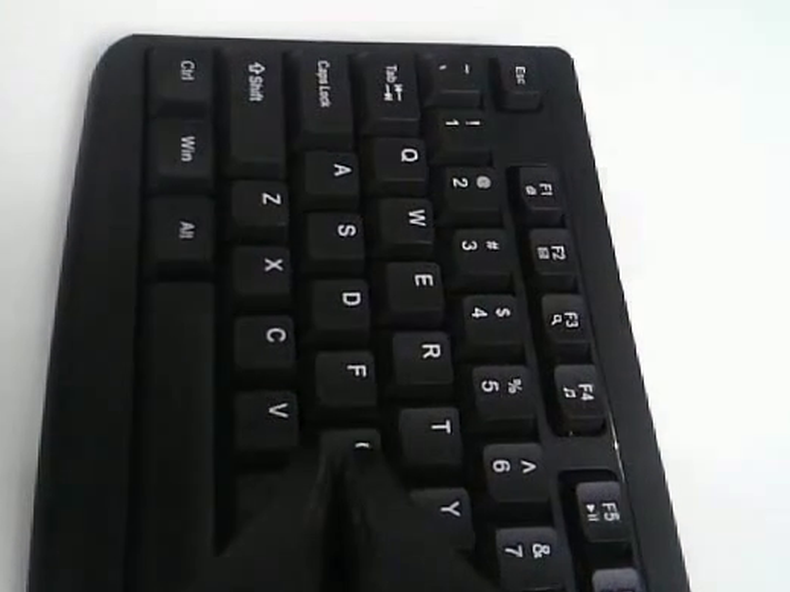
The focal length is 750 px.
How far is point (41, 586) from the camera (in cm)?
16.0
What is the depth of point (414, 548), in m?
0.084
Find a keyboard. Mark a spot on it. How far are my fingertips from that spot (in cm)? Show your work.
Where the fingertips would meet: pixel (335, 542), depth ≈ 12.0 cm
Keyboard: pixel (338, 247), depth ≈ 19.0 cm
Forward = object depth - fingertip depth = 19.0 - 12.0 = 7.0 cm
Right of the fingertips ≈ 0.2 cm
Down from the fingertips ≈ -5.5 cm
Total distance = sqrt(forward^2 + right^2 + down^2) = sqrt(7.0^2 + 0.2^2 + (-5.5)^2) = 8.9 cm
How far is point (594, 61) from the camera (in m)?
0.251
